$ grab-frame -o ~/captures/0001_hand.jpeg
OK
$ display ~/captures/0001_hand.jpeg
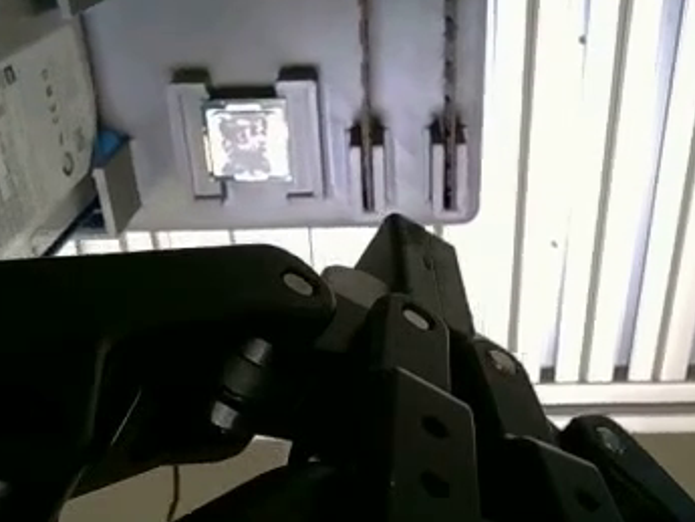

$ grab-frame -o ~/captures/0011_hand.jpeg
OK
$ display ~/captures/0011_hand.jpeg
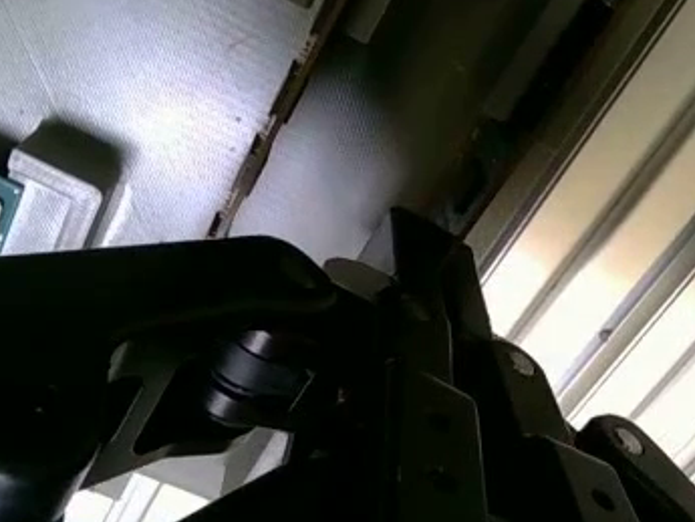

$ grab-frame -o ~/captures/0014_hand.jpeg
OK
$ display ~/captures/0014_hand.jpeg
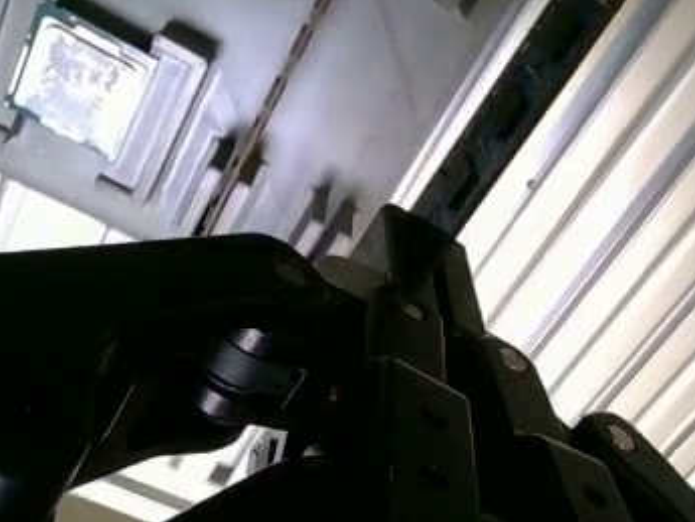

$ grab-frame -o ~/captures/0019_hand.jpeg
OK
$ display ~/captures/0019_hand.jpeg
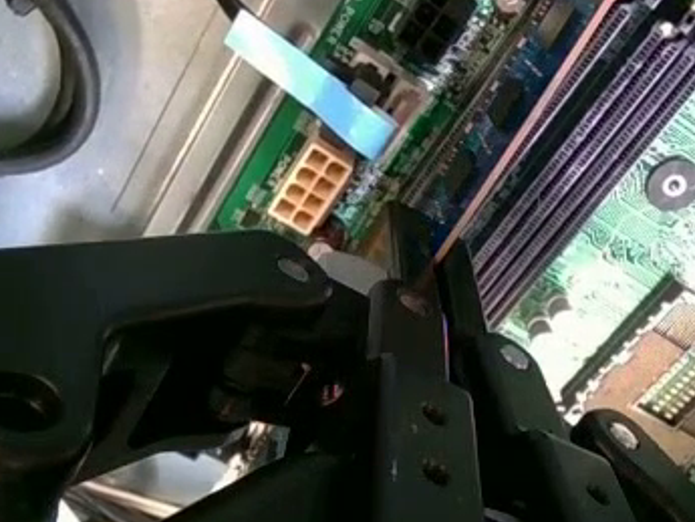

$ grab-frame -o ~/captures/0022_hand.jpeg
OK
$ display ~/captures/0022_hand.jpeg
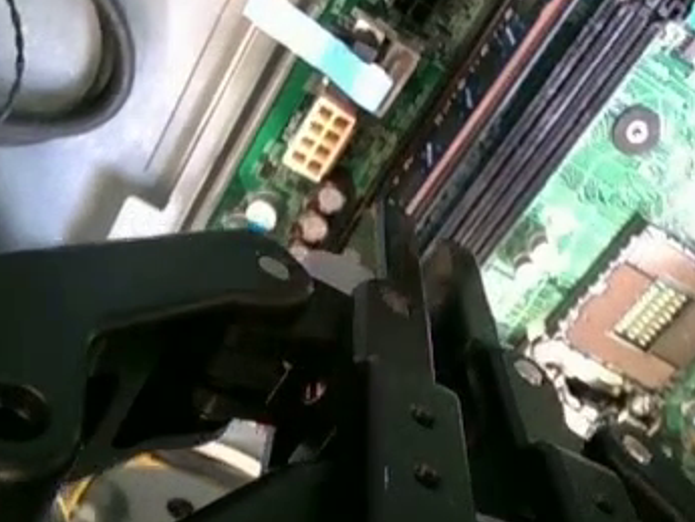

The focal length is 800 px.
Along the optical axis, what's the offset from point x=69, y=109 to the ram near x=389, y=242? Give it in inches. -2.8 inches.
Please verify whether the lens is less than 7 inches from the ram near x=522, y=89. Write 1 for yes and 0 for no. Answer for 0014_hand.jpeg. 1
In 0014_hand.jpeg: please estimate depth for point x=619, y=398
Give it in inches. 12.5 inches, roughly.
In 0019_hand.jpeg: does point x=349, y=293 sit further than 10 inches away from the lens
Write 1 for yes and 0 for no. 0
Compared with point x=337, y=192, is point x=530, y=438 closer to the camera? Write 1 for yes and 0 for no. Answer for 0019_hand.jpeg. 1
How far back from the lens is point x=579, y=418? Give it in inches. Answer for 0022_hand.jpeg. Approximately 9.0 inches.
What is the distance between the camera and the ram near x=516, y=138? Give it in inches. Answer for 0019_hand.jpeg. It's about 6.1 inches away.
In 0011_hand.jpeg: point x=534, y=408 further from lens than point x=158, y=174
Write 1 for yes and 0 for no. 0
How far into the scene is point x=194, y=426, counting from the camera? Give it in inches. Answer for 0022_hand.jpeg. About 4.1 inches.
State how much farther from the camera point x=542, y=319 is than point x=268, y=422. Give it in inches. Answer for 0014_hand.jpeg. About 7.6 inches further away.
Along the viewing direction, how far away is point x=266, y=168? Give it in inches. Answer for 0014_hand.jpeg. It's 10.6 inches away.
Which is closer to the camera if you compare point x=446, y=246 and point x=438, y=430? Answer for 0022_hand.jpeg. Point x=438, y=430 is closer to the camera.
